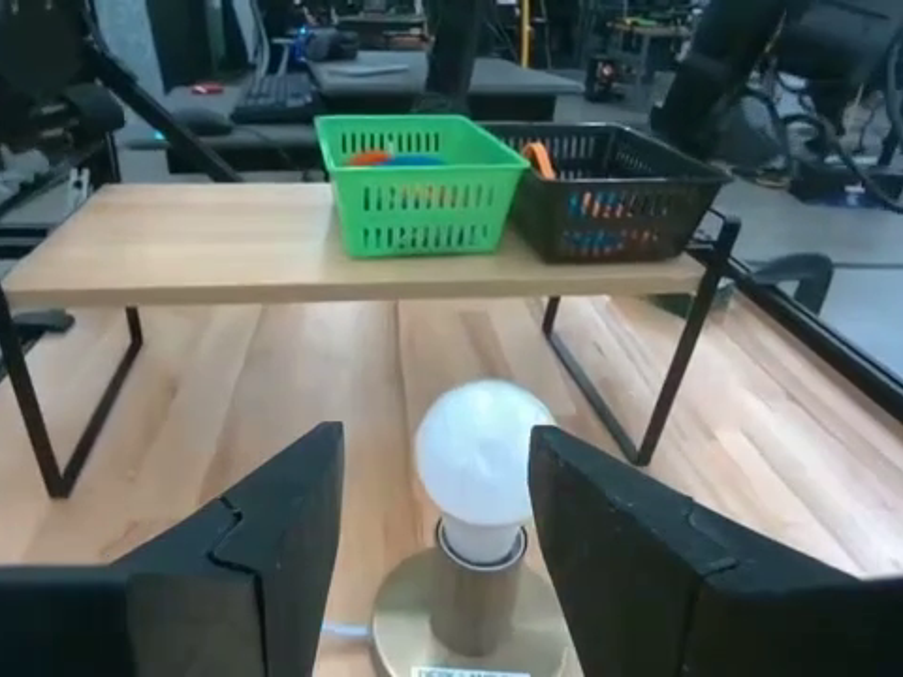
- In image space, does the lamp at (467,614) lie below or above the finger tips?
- In the picture, the lamp at (467,614) is below the finger tips.
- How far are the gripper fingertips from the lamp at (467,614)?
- Close to 19.4cm.
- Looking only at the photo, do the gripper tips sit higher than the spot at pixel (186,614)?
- Yes.
